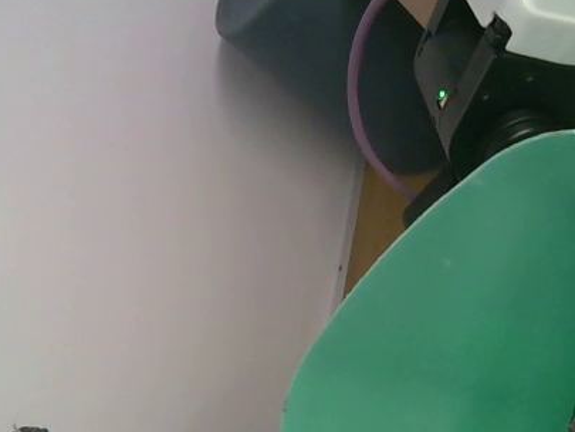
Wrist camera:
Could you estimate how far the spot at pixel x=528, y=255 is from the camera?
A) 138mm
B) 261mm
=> B
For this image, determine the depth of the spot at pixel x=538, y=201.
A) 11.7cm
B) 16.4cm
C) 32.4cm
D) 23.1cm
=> D
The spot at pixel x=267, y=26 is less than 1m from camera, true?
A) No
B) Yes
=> B
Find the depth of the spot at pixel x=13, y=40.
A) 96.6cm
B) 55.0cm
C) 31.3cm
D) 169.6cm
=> B
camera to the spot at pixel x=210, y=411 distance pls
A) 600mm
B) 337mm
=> A
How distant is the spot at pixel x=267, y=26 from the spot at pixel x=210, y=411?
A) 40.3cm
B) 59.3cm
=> A
